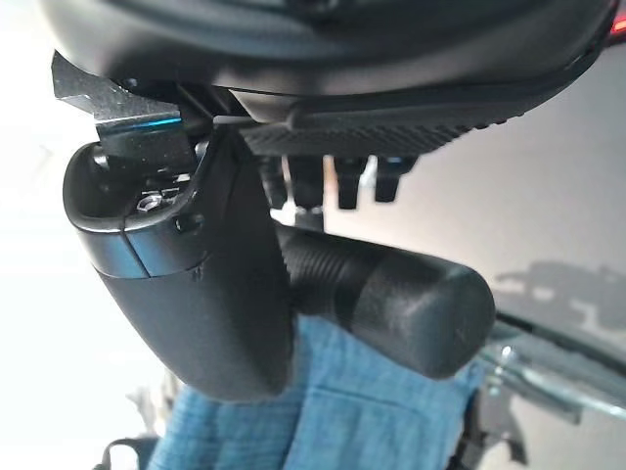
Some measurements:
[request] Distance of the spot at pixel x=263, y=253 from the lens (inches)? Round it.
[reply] 3 inches
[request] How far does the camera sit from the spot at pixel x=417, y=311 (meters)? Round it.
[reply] 0.08 meters
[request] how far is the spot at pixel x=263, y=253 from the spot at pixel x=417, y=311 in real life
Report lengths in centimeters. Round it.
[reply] 4 centimeters
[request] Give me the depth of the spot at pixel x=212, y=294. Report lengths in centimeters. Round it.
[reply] 7 centimeters
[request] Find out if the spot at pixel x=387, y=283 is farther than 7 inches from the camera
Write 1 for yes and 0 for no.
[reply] 0
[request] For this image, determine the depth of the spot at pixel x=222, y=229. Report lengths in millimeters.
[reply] 63 millimeters
